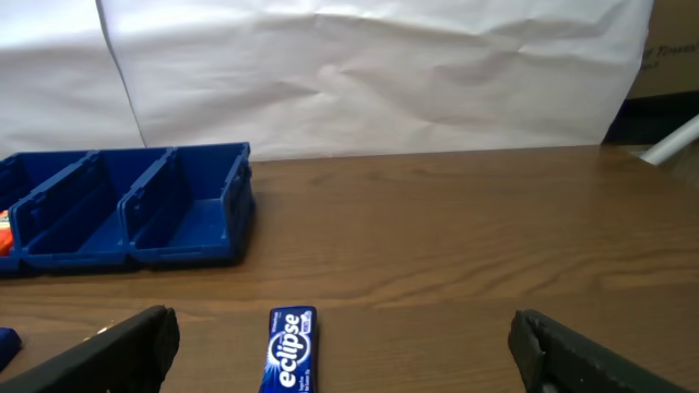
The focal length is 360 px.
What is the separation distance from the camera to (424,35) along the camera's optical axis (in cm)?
53.1

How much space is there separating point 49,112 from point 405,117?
0.559 metres

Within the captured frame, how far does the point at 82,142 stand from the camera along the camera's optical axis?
0.573 metres

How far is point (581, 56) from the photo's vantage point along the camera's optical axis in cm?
56.8

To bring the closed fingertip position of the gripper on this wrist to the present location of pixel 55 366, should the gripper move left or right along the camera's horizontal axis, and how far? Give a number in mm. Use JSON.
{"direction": "left", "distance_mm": 51}

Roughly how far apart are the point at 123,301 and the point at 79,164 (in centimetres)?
19.0

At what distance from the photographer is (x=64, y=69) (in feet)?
1.697

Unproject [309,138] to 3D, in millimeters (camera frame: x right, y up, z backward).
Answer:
(-64, 104, -600)

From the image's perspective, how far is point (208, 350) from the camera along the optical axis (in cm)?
29.0

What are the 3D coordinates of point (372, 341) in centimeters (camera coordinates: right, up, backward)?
(2.1, -11.7, -29.5)

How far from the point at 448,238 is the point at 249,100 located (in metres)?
0.366

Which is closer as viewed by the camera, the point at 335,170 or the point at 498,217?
the point at 498,217

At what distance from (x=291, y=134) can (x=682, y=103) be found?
31.86 inches

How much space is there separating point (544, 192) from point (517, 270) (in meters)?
0.189

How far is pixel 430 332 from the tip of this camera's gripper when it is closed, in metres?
0.228

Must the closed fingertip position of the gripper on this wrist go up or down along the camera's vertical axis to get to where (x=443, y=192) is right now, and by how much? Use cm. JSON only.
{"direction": "up", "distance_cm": 4.1}

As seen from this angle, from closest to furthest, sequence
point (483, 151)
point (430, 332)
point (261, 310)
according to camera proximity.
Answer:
point (430, 332), point (261, 310), point (483, 151)

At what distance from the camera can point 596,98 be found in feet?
1.991

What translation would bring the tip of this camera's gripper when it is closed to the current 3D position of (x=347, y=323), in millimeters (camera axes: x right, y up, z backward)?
(0, -77, -211)

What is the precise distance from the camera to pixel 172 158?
0.437m

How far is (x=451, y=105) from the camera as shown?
592 millimetres

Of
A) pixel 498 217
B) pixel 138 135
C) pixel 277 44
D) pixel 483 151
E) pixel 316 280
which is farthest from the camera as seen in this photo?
pixel 483 151

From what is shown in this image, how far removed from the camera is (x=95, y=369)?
66 millimetres

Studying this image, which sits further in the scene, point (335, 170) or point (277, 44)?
point (335, 170)

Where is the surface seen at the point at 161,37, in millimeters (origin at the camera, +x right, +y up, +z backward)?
(-265, 231, -504)

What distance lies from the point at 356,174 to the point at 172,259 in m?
0.299

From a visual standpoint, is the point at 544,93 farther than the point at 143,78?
Yes
